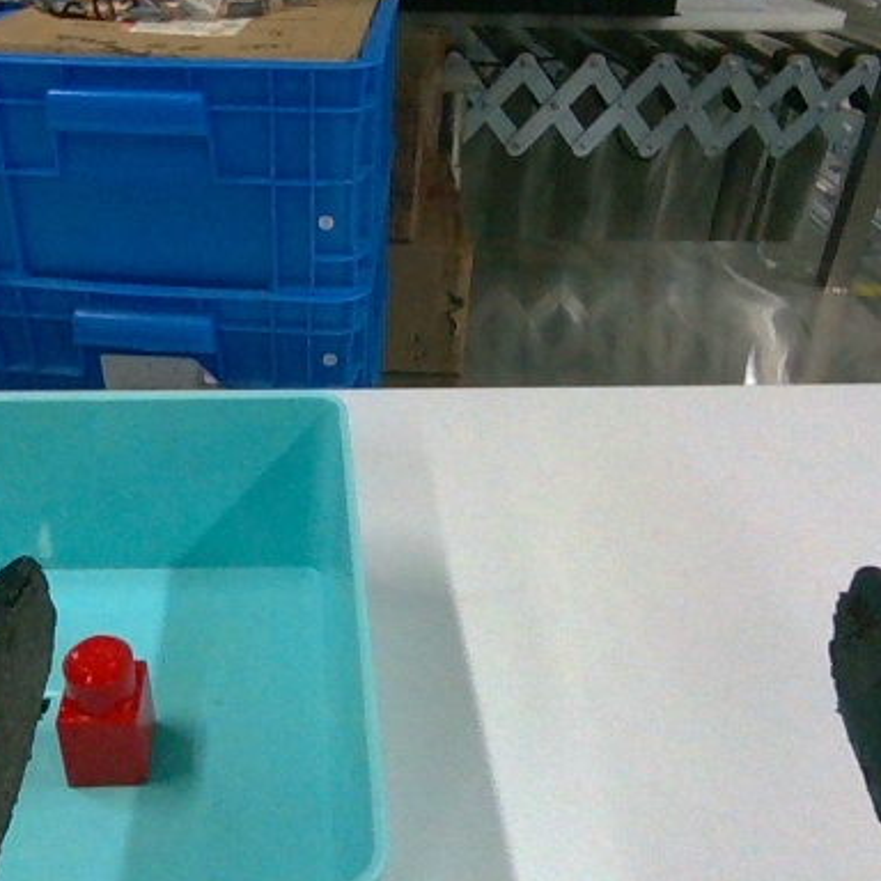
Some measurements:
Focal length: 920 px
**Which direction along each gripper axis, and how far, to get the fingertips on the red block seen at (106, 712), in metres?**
Left 0.087 metres, then down 0.209 metres, then forward 0.154 metres

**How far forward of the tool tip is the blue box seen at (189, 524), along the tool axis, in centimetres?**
About 27.7 centimetres

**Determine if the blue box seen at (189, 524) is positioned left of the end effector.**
Yes

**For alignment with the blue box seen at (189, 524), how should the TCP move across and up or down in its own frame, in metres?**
Left 0.073 metres, then down 0.220 metres

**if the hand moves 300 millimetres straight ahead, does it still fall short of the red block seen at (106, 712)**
No

